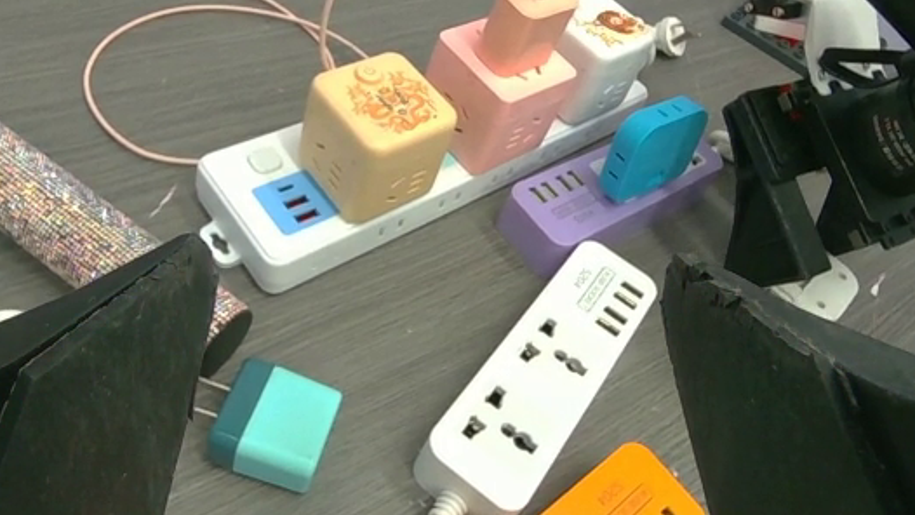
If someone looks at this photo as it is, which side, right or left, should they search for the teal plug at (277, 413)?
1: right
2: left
2
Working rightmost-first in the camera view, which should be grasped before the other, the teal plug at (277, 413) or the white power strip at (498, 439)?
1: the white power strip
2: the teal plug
1
